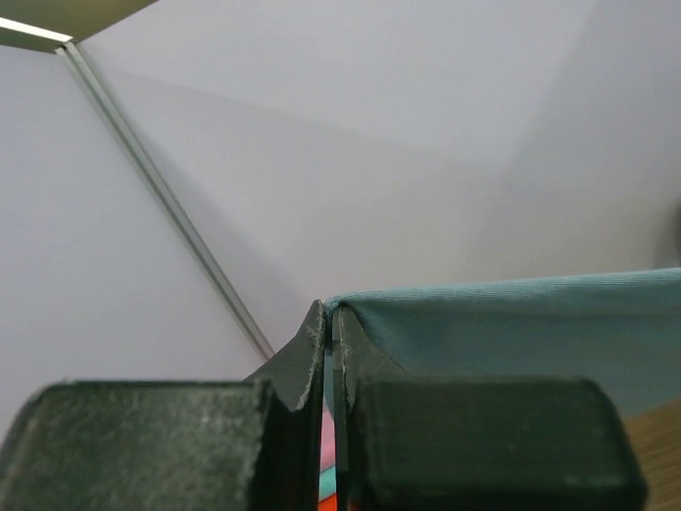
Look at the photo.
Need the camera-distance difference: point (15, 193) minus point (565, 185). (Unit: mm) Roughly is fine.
-286 millimeters

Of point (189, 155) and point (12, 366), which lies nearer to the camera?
point (12, 366)

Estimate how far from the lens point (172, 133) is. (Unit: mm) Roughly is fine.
770 millimeters

